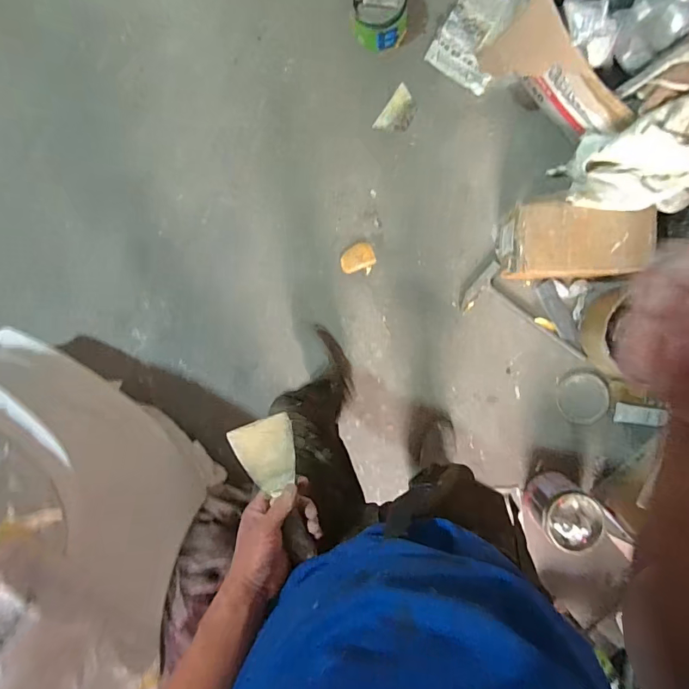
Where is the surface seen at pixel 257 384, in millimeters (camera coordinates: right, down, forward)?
(-270, 124, 1344)

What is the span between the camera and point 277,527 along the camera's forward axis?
48.8 cm

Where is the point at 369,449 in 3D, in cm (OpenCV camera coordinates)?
(7.4, 30.9, 127.5)

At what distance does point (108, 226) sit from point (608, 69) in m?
1.382

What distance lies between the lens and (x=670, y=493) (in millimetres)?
279

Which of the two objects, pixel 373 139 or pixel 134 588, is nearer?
pixel 134 588

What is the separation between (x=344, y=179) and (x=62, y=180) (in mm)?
883

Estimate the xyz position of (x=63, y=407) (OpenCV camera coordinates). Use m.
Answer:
(-0.563, 0.126, 0.871)

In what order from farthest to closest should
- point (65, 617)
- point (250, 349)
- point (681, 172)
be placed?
point (250, 349)
point (681, 172)
point (65, 617)

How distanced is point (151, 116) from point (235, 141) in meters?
0.289

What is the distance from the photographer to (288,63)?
47.51 inches

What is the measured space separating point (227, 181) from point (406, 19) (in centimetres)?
65.3

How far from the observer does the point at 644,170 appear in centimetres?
92.3

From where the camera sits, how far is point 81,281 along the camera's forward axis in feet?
4.418

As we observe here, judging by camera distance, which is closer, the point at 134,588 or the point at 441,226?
the point at 134,588

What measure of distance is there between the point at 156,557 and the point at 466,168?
1.184 metres

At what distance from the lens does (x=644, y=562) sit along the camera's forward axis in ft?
1.023

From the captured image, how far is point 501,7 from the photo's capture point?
1.146 metres

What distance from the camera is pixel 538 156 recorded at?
125.4cm

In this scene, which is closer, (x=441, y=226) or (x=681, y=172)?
(x=681, y=172)

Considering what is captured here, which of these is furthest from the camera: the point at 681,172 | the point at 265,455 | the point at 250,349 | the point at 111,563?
the point at 250,349

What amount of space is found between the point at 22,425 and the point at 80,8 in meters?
1.246

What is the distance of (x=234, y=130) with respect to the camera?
1.260m
